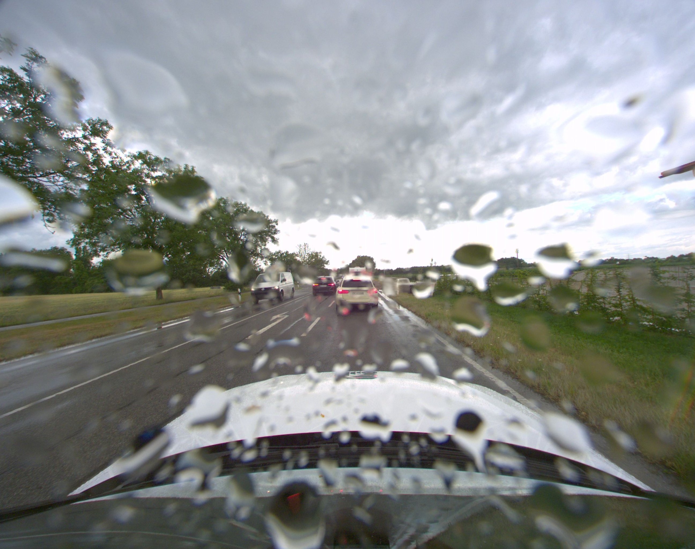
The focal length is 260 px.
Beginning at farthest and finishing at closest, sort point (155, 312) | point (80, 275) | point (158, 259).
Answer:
point (80, 275) → point (158, 259) → point (155, 312)

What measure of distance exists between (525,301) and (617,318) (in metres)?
3.73

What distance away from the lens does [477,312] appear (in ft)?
35.4

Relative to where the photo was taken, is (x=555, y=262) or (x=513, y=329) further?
(x=555, y=262)

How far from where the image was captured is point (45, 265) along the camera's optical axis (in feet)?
238

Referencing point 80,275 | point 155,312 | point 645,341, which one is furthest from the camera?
point 80,275

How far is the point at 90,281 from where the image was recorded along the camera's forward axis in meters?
72.6

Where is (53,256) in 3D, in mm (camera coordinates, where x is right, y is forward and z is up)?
(-89071, 77446, 4951)

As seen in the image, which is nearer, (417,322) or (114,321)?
(417,322)

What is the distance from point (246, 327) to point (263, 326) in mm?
548

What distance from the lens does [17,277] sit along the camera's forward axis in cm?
6882

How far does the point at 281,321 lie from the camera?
8721 mm

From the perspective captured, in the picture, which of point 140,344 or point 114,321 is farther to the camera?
point 114,321

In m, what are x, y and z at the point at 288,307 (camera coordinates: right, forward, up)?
(-3.22, 13.06, -1.69)

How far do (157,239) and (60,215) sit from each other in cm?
770

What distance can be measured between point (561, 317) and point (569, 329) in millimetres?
1351

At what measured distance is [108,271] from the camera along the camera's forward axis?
242ft

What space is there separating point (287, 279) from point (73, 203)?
10.6m

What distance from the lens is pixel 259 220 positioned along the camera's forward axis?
114 feet

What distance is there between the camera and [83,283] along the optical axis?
72.5 m

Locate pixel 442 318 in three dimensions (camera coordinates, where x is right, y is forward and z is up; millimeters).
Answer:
(2728, 7886, -1372)

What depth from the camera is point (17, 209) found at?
14.3 metres

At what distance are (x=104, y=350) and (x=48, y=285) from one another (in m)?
104
